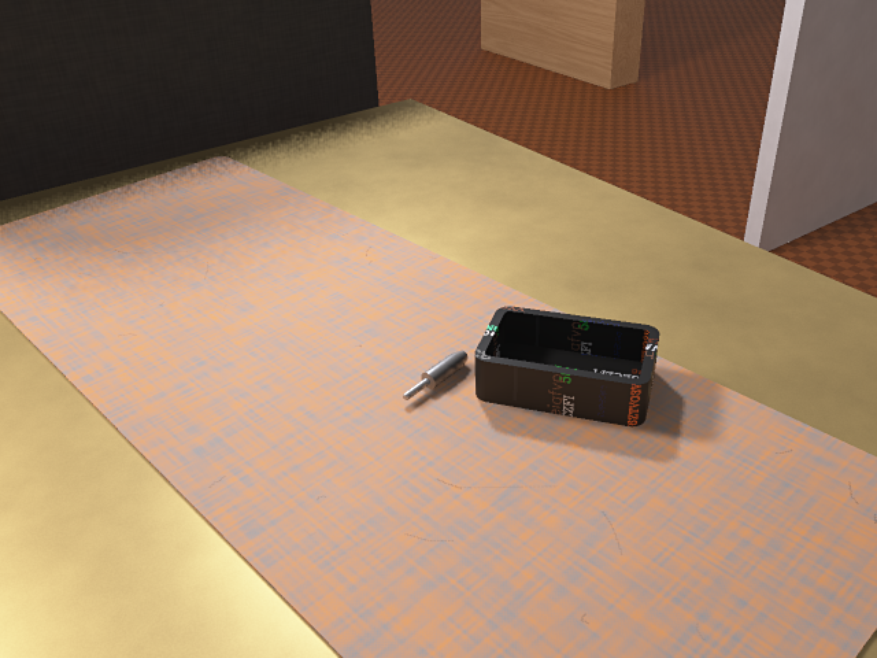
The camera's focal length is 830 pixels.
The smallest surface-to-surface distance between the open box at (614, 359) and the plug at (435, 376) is 1.1 cm.
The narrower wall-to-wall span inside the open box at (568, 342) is 4.4 cm.
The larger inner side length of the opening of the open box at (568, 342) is 7.7 cm.
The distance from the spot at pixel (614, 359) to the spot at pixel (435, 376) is 9.7 cm.
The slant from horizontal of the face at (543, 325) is 90°.
